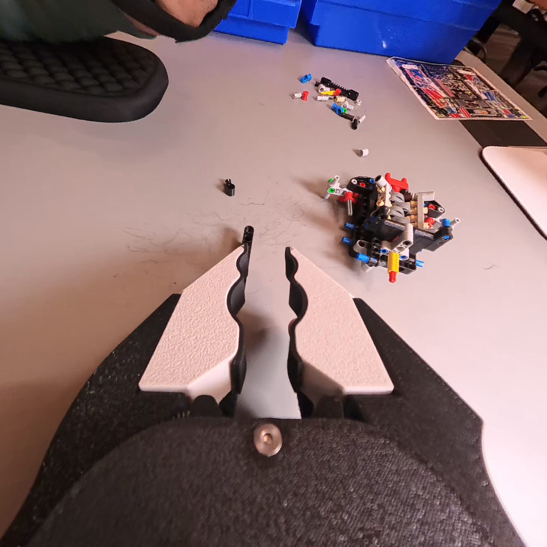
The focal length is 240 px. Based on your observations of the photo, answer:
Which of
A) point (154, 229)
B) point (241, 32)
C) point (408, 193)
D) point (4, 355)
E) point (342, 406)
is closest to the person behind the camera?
point (342, 406)

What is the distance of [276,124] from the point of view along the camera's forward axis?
27.3 cm

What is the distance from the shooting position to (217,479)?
0.146 ft

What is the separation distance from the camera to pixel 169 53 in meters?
0.304

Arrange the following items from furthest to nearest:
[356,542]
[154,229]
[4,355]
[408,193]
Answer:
[408,193] → [154,229] → [4,355] → [356,542]

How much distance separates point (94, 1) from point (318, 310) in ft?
1.063

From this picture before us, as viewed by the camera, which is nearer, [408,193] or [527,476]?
[527,476]

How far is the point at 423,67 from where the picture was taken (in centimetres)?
41.9

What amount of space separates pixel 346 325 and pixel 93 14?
1.123ft

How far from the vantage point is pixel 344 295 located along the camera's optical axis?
95 millimetres

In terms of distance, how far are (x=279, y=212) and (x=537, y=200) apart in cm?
31.4

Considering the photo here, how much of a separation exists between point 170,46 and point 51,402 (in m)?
0.415

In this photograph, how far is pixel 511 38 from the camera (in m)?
2.467

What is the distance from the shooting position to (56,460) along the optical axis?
49 millimetres

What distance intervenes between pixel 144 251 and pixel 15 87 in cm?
20.1

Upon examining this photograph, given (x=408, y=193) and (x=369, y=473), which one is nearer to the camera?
(x=369, y=473)

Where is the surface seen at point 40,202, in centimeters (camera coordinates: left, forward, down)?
(17.5, 17.7, -5.4)

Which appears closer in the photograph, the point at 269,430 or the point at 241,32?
the point at 269,430

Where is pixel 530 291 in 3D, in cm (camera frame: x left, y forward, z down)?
(-23.3, 22.3, 1.6)

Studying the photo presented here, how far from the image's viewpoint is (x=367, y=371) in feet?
0.222

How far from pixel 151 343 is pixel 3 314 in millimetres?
140

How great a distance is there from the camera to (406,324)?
0.185 meters

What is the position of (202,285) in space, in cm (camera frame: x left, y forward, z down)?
(2.9, 9.9, 0.5)
